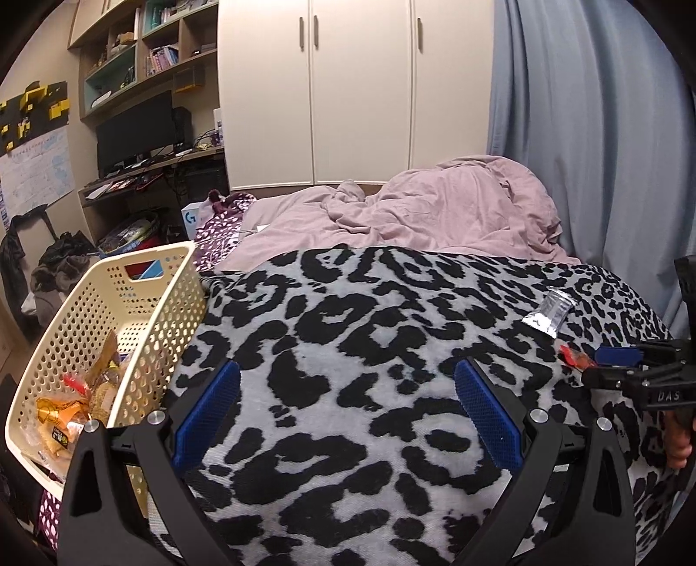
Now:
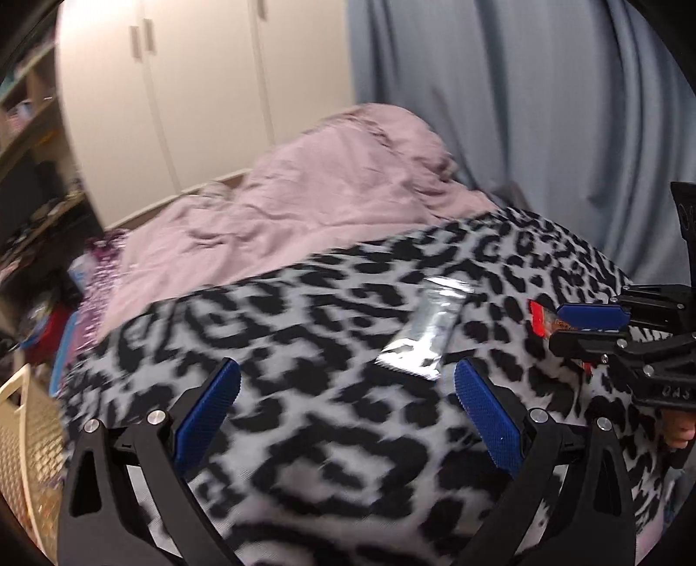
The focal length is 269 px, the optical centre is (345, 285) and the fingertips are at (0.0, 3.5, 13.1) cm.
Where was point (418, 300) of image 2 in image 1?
[544, 299]
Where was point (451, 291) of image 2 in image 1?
[565, 299]
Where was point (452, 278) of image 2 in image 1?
[564, 293]
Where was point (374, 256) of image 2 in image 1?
[514, 267]
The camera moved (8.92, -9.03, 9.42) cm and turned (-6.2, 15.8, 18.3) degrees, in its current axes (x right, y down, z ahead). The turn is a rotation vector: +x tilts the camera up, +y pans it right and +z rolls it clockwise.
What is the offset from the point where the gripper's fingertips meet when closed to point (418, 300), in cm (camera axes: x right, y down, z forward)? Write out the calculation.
Same point in image 1: (544, 299)
Lens distortion: too large to triangulate
Depth by eye ~ 21.8 cm
Right of the camera ~ 6.1 cm
Down from the camera ~ 1.2 cm
From the fingertips = (right, down, depth) - fingertips = (6.1, 1.2, 21.8) - (0.0, 3.5, 13.1) = (6.1, -2.3, 8.7) cm
Would closing now pinch that exact spot? no
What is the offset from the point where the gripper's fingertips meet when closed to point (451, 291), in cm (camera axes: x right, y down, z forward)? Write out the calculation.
Same point in image 1: (565, 299)
Lens distortion: too large to triangulate
Depth by eye ~ 20.9 cm
Right of the camera ~ 8.7 cm
Down from the camera ~ 0.4 cm
From the fingertips = (right, down, depth) - fingertips = (8.7, 0.4, 20.9) - (0.0, 3.5, 13.1) = (8.7, -3.1, 7.8) cm
Would closing now pinch that exact spot? no
